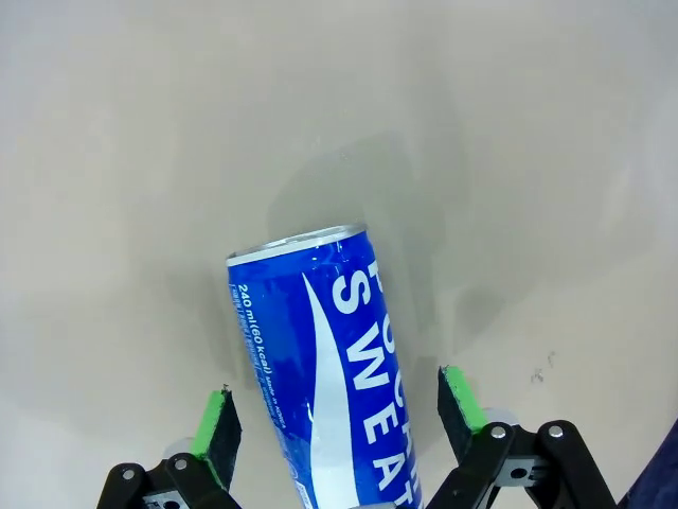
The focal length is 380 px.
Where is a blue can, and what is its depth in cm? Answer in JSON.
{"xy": [307, 296], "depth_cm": 11.0}
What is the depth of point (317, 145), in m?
0.154
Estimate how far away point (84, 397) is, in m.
0.157
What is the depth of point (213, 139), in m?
0.149
